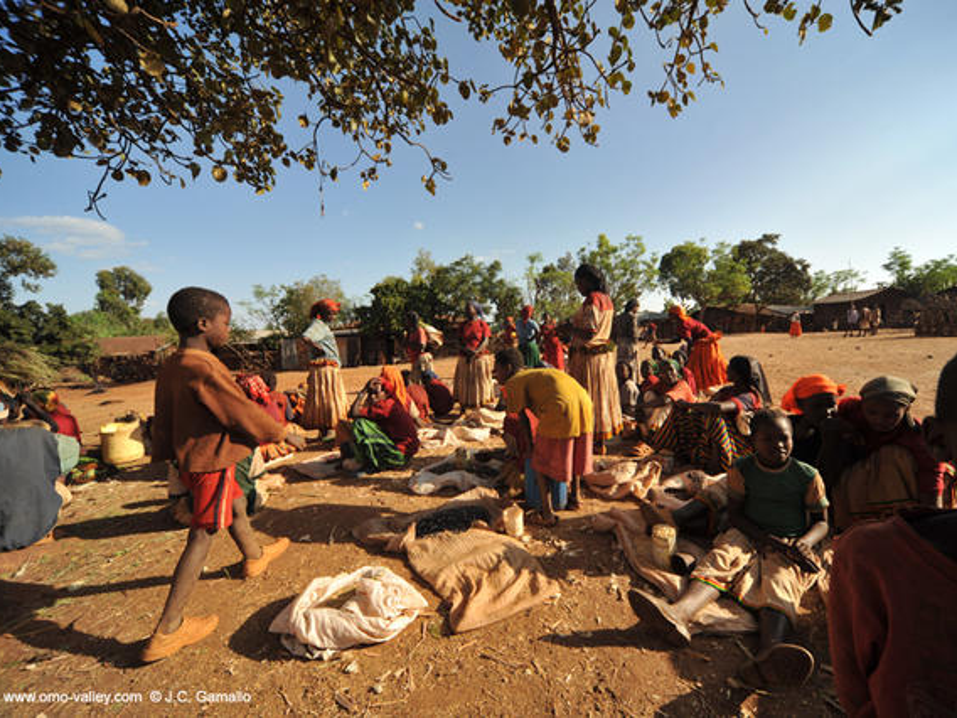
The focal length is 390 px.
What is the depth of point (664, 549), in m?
2.896
